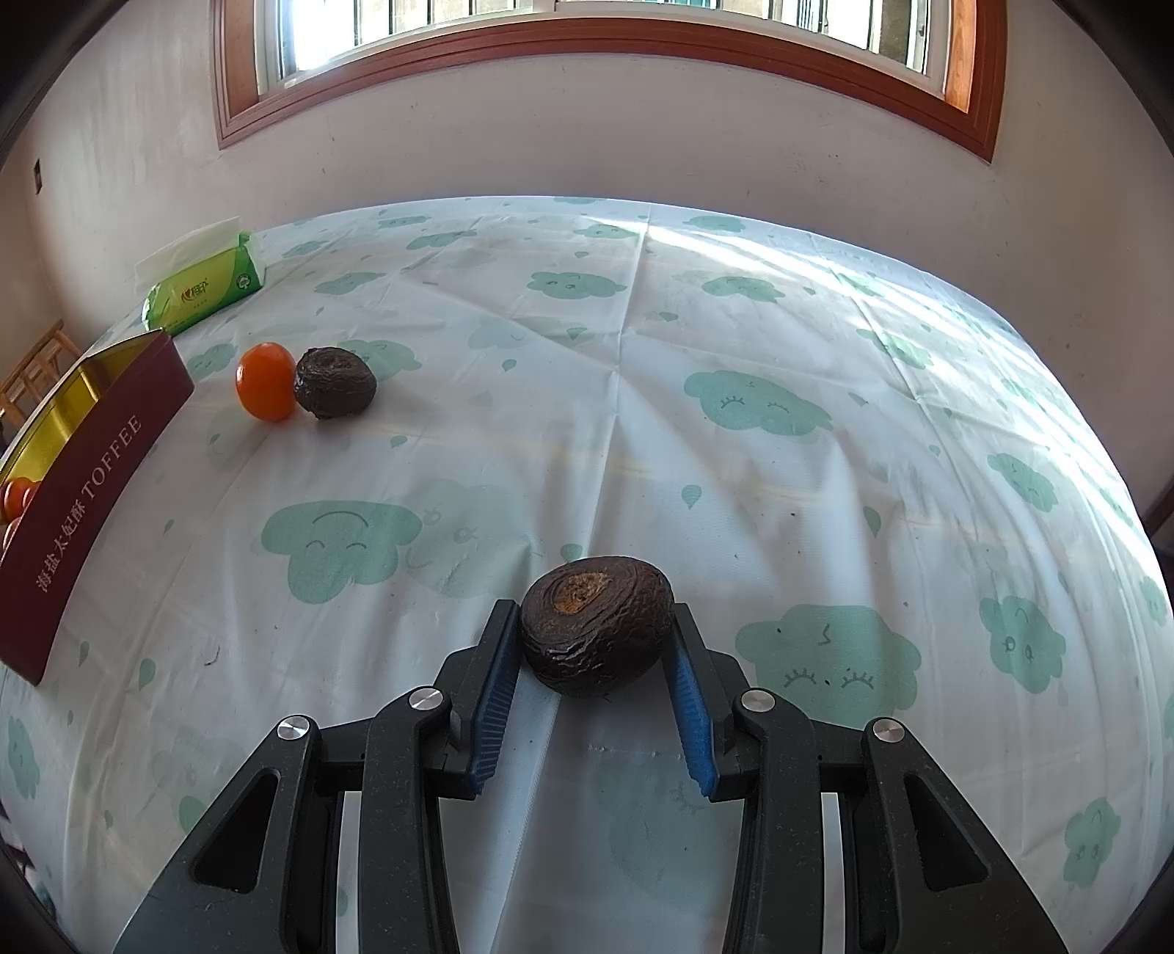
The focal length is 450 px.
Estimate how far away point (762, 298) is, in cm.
27.6
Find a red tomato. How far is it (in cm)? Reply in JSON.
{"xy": [266, 365], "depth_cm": 16.5}
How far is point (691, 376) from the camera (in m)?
0.206
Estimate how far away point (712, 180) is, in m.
0.556
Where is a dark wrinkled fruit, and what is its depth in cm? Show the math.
Position in the image: (596, 621)
Opposite edges: (521, 633), (672, 618)
Apparent size = √((672 - 521)² + (633 - 618)²) = 152 px
True size ≈ 3.7 cm
Distance from the camera = focal length · true size / apparent size = 450 · 3.7 / 152 = 11.0 cm
